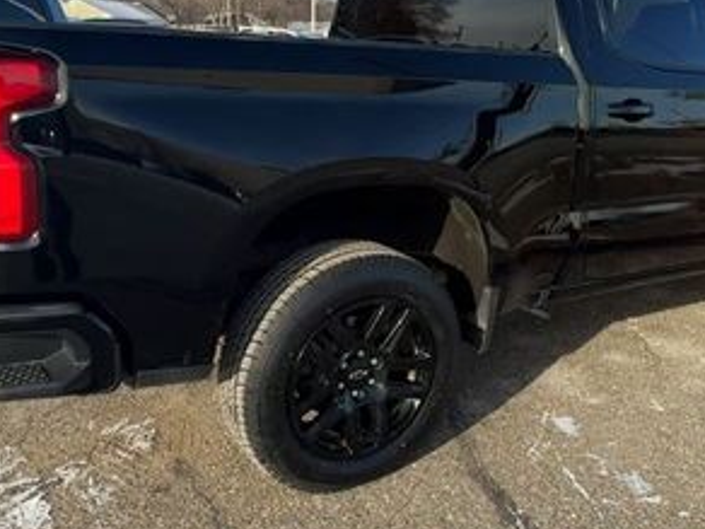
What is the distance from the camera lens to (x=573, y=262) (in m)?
3.16

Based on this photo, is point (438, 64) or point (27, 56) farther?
point (438, 64)

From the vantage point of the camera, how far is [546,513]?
2.69 meters

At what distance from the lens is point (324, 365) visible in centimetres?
271

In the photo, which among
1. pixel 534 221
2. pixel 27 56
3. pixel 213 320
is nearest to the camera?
pixel 27 56

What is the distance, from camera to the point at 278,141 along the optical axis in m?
2.36

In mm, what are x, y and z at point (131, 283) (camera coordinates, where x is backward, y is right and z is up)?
(-2331, -649, -52)

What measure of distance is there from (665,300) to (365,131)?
9.57 feet

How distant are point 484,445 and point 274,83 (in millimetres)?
1693

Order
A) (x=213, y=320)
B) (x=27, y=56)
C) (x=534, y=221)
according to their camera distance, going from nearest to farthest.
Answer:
1. (x=27, y=56)
2. (x=213, y=320)
3. (x=534, y=221)

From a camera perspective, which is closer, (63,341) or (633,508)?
(63,341)

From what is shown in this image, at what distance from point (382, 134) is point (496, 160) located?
0.50m

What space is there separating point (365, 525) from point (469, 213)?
1163 millimetres

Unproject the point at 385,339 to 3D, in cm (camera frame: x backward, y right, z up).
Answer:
(-278, 12, -27)

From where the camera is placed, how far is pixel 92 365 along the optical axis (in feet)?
7.66

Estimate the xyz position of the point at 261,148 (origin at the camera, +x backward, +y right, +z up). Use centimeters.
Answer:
(-234, -27, 36)

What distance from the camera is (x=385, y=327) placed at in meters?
2.77

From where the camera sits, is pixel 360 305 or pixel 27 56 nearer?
pixel 27 56

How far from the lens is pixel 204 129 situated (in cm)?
226

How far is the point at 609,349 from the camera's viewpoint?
3.97 meters

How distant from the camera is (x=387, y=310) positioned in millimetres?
2736

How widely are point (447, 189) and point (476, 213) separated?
17 centimetres

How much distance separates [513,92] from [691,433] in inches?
64.5
